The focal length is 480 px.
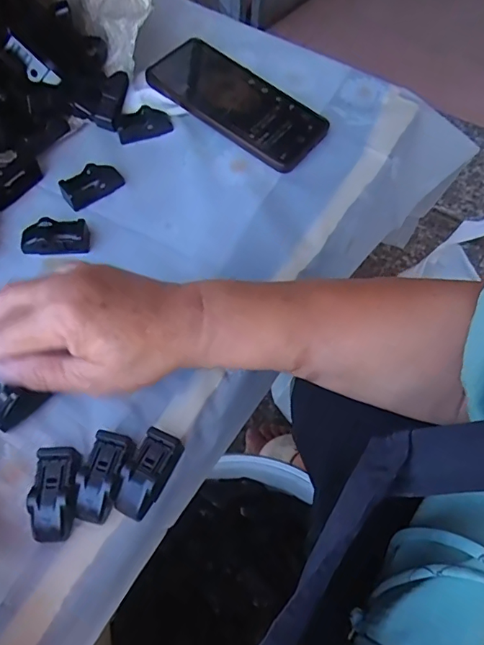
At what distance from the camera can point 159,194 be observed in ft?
1.323

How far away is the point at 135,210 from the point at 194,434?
194 mm

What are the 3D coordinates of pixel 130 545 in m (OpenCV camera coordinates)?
(-0.066, 0.131, 0.281)

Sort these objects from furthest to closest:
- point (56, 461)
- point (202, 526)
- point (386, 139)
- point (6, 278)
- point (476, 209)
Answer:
point (476, 209), point (202, 526), point (386, 139), point (6, 278), point (56, 461)

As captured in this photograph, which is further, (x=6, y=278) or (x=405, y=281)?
(x=6, y=278)

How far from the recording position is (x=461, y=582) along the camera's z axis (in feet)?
0.675

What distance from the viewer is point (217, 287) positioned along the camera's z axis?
0.294m

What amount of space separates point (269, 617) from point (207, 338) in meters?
0.331

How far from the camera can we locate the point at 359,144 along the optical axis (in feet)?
1.465

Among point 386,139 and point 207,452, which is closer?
point 207,452

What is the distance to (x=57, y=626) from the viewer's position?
262mm

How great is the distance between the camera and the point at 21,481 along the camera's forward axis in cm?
28.7

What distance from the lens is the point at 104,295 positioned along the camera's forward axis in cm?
26.5

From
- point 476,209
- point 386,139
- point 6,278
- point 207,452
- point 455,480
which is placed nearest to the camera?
point 455,480

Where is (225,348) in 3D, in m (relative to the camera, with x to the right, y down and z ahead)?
(-0.010, 0.015, 0.287)

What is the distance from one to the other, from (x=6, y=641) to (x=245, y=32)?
22.52 inches

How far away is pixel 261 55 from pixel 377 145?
169 millimetres

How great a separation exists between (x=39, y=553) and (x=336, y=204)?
33.1 centimetres

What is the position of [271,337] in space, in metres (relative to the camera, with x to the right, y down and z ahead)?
(0.018, 0.009, 0.287)

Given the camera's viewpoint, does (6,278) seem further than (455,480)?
Yes

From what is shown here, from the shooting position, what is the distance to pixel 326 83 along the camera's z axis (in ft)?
1.592

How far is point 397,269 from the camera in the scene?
100.6 cm

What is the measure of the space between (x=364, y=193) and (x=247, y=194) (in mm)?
107
